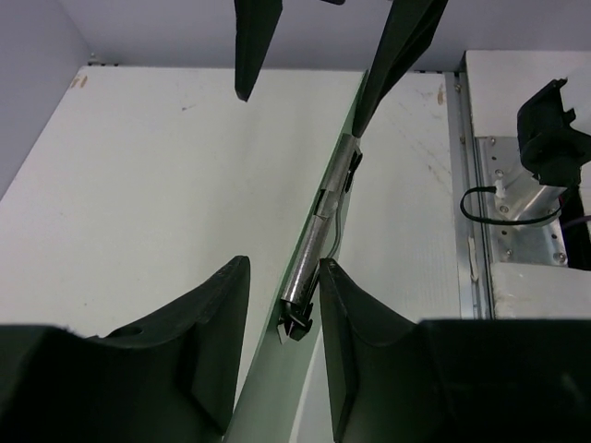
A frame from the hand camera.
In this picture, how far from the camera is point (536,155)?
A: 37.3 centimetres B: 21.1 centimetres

A

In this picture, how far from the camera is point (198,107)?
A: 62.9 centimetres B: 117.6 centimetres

A

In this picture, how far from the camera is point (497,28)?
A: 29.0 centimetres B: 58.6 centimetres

B

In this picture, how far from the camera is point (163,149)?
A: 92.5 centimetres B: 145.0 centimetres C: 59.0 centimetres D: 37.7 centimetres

C

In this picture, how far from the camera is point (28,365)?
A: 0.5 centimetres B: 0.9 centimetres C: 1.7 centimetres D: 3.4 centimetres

D

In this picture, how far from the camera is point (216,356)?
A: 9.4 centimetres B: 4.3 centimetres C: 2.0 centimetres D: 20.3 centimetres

A

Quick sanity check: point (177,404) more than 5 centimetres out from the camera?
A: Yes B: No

A

